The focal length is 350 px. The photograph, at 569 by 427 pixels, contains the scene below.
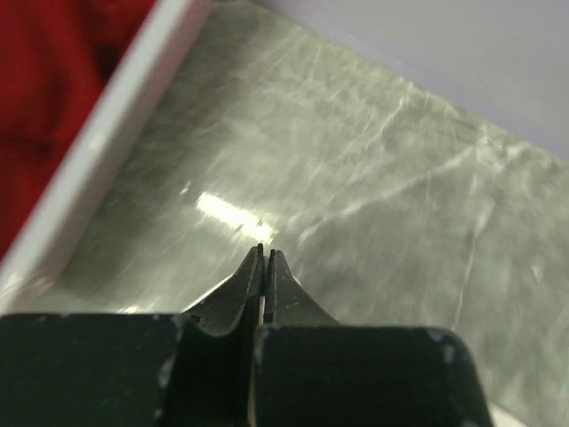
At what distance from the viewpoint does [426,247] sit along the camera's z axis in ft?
0.922

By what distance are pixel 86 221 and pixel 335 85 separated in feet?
0.754

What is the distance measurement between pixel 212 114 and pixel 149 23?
4.22 inches

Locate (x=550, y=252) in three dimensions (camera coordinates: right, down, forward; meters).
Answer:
(0.217, 0.030, 0.280)

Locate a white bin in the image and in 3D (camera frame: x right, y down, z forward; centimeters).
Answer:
(116, 133), at (-9.1, -4.5, 19.0)

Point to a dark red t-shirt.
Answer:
[53, 89]

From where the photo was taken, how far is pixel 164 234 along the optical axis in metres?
0.284

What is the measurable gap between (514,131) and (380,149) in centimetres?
11.2

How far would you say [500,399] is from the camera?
271mm

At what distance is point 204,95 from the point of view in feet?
0.958

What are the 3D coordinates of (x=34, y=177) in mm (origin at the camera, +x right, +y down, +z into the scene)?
(-134, -21, 185)

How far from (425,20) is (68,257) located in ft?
1.049

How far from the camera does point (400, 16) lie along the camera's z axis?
24.3 cm

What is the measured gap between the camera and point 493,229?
0.282m

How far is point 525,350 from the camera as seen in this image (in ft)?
0.899

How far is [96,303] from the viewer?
28.0cm
